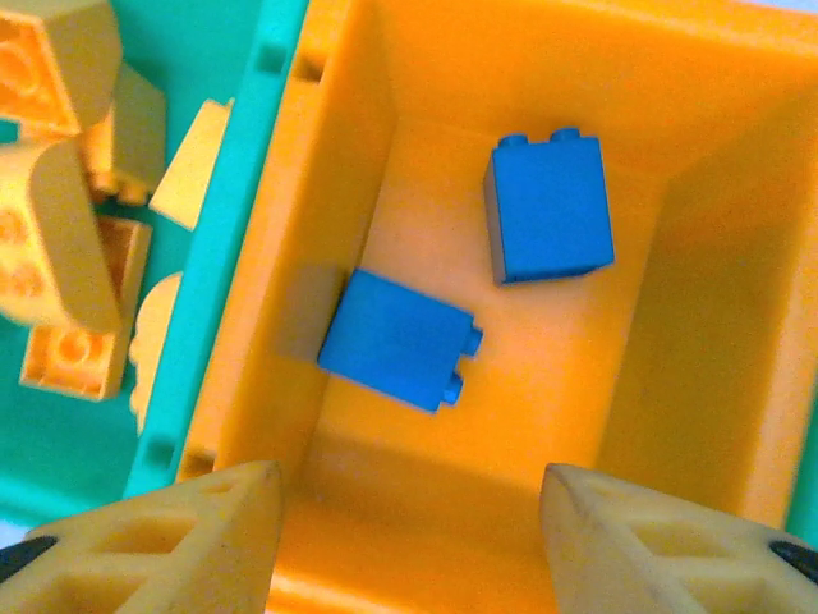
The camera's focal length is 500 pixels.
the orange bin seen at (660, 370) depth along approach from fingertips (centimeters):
5
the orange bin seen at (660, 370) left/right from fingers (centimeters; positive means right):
7
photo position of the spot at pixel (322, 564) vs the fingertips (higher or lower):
lower
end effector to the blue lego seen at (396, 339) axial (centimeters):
6
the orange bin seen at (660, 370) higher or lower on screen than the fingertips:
higher
